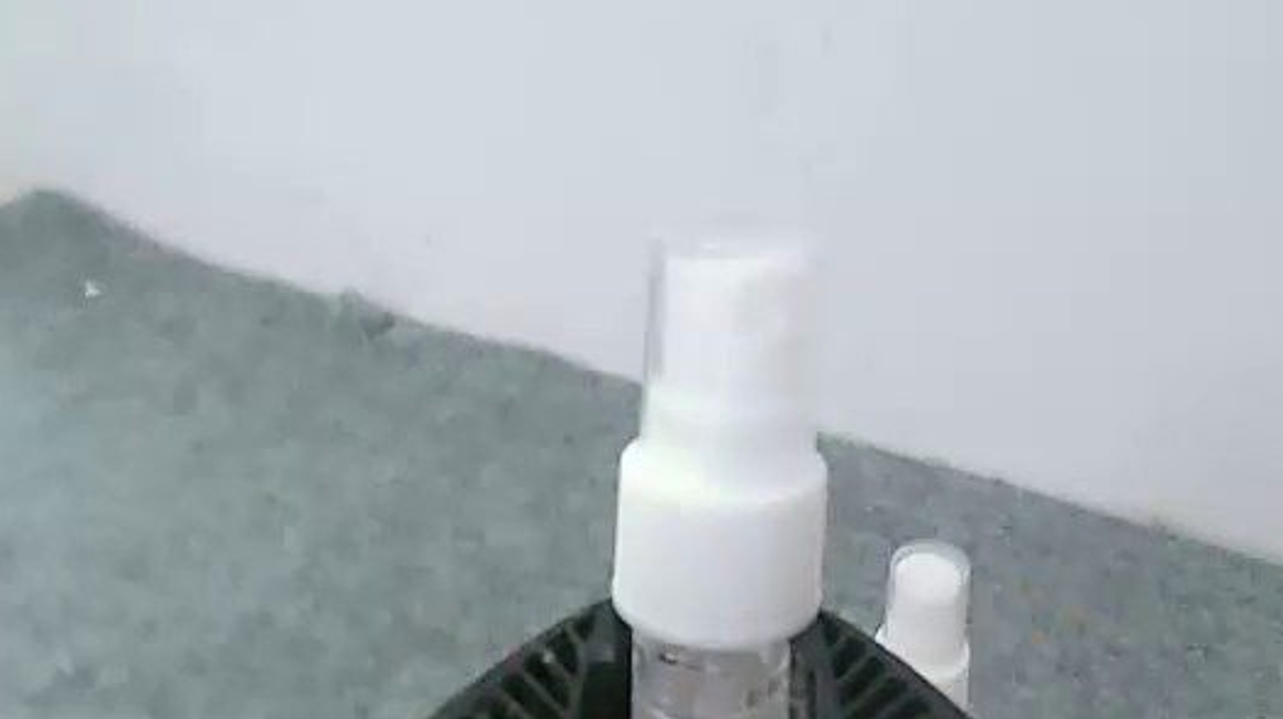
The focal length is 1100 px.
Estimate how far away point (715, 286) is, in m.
0.113
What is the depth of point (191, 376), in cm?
53.3
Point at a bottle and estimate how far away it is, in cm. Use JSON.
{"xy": [923, 634], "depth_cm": 25.5}
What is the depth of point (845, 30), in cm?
40.7
